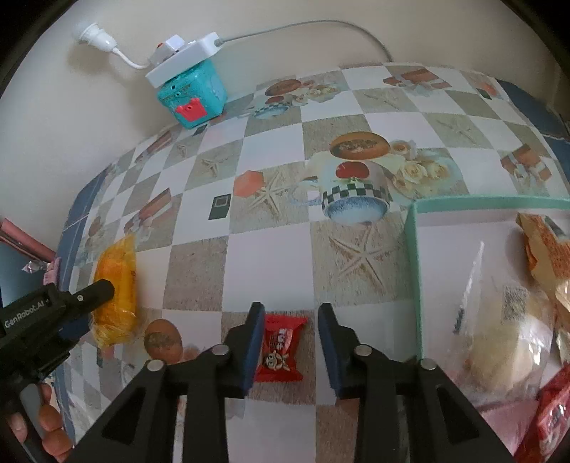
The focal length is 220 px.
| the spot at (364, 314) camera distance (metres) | 0.121 |
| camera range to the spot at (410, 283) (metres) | 0.119 |
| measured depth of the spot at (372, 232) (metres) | 0.138 |
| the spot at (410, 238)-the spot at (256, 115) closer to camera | spot at (410, 238) |
